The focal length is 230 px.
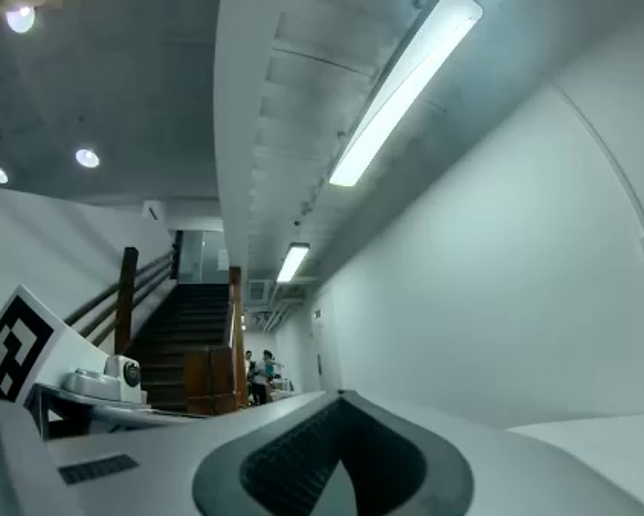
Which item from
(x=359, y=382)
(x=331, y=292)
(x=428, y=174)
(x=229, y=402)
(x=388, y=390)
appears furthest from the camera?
(x=331, y=292)

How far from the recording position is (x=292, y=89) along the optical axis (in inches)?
46.59

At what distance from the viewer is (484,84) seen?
0.979 m

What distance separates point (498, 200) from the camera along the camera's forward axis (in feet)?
3.156

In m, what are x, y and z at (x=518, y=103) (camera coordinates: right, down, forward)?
(0.941, -0.813, 0.806)

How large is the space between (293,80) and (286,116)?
0.809 feet

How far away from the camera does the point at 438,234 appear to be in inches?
54.01

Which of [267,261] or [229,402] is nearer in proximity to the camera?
[229,402]

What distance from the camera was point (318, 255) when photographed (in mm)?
3441

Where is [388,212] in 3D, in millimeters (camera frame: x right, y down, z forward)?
(567, -398, 1930)

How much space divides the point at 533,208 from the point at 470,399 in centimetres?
107.3

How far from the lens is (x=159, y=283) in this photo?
12.038 feet

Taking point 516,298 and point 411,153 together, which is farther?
point 411,153

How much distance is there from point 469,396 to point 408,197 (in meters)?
1.440

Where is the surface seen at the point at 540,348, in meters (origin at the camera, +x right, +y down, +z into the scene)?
(0.943, 0.376, 0.688)

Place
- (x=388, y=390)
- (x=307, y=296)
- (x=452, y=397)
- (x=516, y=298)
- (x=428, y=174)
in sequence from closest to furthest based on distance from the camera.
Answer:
(x=516, y=298), (x=452, y=397), (x=428, y=174), (x=388, y=390), (x=307, y=296)

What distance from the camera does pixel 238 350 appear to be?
8.278 ft

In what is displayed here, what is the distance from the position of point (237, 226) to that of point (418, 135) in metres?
1.707

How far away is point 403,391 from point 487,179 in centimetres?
163.8

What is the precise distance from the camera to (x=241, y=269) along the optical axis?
3073 millimetres

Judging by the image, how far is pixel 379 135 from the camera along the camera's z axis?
3.669 feet

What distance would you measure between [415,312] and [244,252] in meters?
1.967

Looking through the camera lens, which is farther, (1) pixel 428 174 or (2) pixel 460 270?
(1) pixel 428 174
